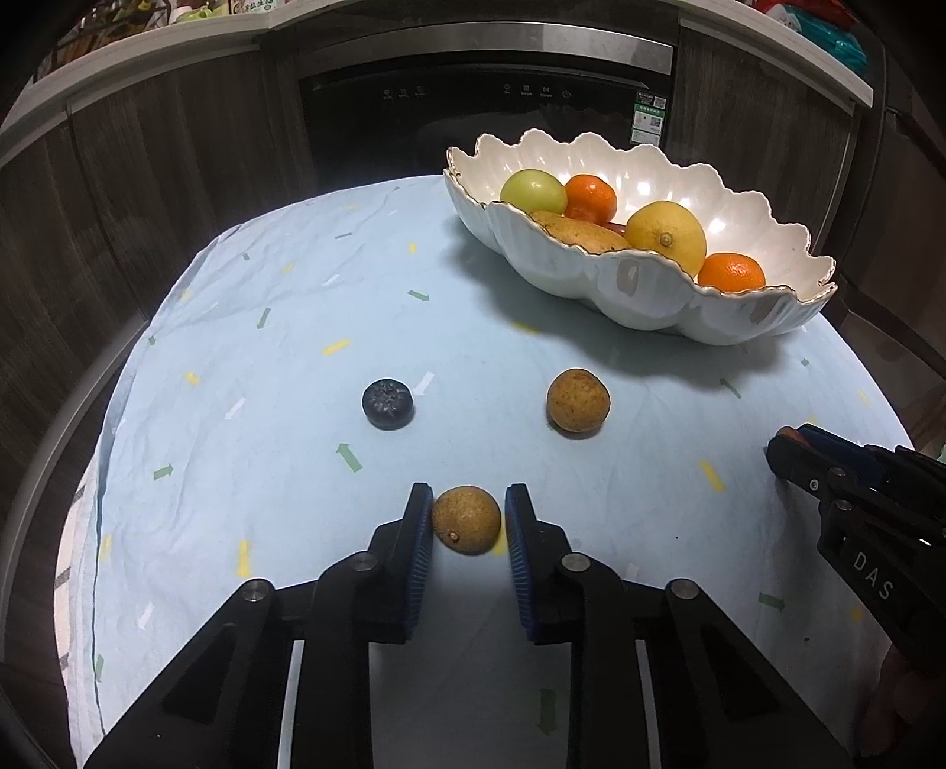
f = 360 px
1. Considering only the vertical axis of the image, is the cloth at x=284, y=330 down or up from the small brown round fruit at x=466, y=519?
up
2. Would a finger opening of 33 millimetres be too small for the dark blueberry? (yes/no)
no
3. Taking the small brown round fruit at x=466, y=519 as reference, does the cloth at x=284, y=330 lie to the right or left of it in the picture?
left
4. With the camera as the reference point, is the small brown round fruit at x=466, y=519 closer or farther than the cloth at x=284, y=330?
closer
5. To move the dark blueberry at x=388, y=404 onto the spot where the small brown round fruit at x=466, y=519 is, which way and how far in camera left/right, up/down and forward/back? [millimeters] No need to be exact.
32 to the right, 35 down, 38 back
